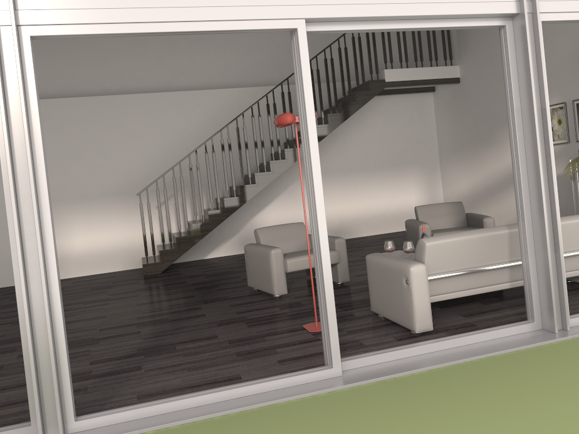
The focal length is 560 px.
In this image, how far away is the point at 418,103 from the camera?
11.0 m

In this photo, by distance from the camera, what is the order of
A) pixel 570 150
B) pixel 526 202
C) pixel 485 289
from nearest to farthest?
pixel 526 202 → pixel 485 289 → pixel 570 150

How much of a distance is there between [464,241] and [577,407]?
1.64 meters

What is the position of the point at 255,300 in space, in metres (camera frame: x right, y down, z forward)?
(-0.36, 0.90, 6.00)

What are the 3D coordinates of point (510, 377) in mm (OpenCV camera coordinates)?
(1263, 916, 3213)

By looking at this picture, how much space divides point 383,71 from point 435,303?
225 inches

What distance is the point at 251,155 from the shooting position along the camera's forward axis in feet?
33.1

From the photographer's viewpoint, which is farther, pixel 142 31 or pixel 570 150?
pixel 570 150

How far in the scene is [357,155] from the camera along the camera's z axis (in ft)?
34.9

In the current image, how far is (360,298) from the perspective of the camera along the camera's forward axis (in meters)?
5.58

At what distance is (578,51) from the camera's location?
7.36m

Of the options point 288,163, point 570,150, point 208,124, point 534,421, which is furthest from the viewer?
point 208,124

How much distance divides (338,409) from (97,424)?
1.32 meters

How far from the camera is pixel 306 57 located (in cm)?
333

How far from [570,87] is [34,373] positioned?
7462 mm

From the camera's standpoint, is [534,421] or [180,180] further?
[180,180]

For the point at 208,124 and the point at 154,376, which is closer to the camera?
the point at 154,376

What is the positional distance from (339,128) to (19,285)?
26.7 ft

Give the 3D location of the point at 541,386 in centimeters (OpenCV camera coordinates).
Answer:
(136, 92, 304)

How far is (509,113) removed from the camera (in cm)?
388

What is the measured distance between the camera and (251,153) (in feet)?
33.1

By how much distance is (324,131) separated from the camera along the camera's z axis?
9415mm

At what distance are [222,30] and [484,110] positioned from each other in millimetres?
7378
